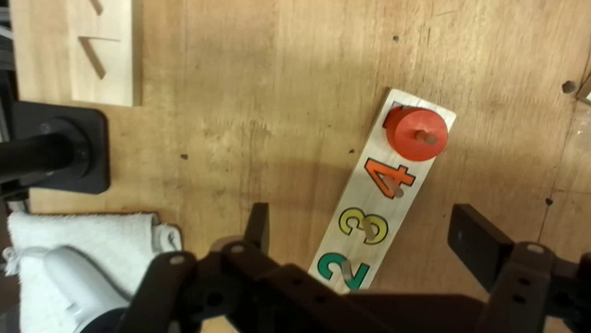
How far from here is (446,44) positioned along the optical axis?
25.4cm

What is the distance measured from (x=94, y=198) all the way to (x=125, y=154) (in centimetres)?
5.5

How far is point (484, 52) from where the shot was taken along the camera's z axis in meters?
0.253

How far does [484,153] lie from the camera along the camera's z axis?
0.883ft

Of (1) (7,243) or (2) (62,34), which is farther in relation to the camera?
(1) (7,243)

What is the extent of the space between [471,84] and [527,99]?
43 millimetres

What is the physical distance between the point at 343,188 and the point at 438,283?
11.9 cm

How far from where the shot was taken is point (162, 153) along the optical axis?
0.295 meters

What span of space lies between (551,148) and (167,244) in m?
0.327

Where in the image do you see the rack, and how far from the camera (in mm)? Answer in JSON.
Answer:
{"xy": [356, 199], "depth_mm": 285}

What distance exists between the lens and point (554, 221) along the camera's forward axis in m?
0.276

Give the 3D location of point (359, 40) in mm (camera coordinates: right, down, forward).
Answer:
(48, -98, 259)

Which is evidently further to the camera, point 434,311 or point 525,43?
point 525,43

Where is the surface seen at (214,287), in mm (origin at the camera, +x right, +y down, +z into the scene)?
(-27, 39, 111)

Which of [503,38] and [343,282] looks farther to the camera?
[343,282]

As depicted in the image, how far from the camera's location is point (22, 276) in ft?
1.089

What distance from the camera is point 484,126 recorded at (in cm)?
26.5

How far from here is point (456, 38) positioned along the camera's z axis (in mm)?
252
